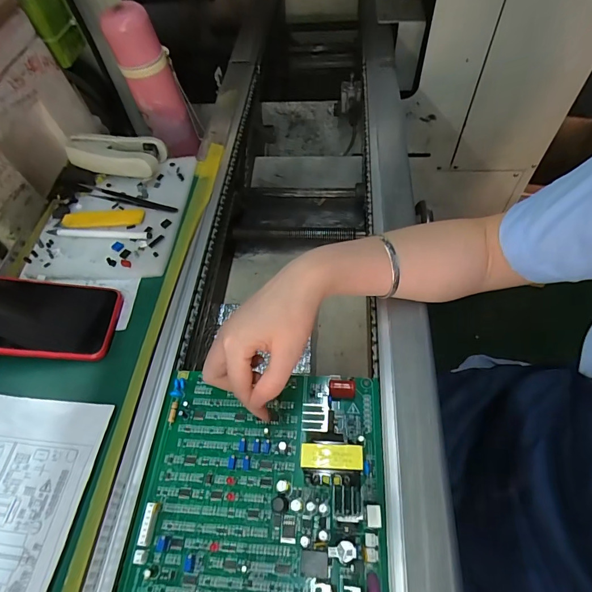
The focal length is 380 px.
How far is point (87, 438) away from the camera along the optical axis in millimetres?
304

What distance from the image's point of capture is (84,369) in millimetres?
352

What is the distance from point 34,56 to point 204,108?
0.265 metres

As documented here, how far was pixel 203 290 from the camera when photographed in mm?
408

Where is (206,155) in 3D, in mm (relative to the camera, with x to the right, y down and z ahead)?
(-121, -189, 507)

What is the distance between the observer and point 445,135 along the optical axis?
0.699 metres

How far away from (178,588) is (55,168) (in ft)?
1.672

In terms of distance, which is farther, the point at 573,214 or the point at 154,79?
the point at 154,79

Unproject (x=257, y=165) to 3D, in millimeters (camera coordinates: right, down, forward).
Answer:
(-68, -228, 656)

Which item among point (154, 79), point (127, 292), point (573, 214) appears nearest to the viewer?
point (573, 214)

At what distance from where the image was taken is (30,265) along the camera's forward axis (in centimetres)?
40.7

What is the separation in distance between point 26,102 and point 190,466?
475 millimetres

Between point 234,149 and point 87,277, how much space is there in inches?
10.25

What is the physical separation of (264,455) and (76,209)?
1.190 feet

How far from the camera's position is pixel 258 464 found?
0.303 metres

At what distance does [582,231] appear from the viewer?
0.872ft

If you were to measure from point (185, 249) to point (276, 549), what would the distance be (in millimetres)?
297

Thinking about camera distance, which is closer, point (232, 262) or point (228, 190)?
point (228, 190)

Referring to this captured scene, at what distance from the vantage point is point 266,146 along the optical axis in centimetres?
68.4

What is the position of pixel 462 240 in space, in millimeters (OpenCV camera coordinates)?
(151, -51, 340)

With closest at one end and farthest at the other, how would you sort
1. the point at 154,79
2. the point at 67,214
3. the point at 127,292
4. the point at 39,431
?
the point at 39,431 < the point at 127,292 < the point at 67,214 < the point at 154,79

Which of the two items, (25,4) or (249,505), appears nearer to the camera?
(249,505)

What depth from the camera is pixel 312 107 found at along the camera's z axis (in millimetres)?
671
